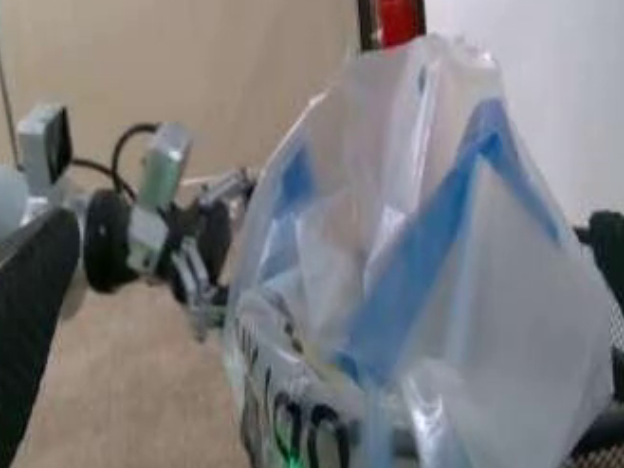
**How far is pixel <86, 379> from me, looking through this camera?
1. 1.49 meters
2. 1.05 meters**
2

**Tell me how far into the scene pixel <27, 36> sits, measured from the camera.
1. 1.41 meters
2. 2.12 meters**
2

**Pixel <133, 27> is less than 0.9 meters from camera, true?
1. Yes
2. No**
2

**Please compare pixel <232, 126> and pixel <97, 262> and say which is nearer to the camera.
1. pixel <97, 262>
2. pixel <232, 126>**
1

**What's the camera's distance to pixel <52, 451>?
1. 0.87 meters
2. 1.35 meters**
1

**How far from the camera would you say pixel <215, 76> is?
1. 2.25 meters
2. 3.99 meters**
1

**Distance from pixel <52, 451> to pixel <86, 379>?
1. 0.13 meters
2. 0.09 meters
3. 0.26 meters
4. 0.18 meters**
4

**How far do you reckon pixel <97, 262> is from pixel <133, 27>?
1. 3.40 meters
2. 1.83 meters
3. 11.78 meters
4. 6.33 meters**
2

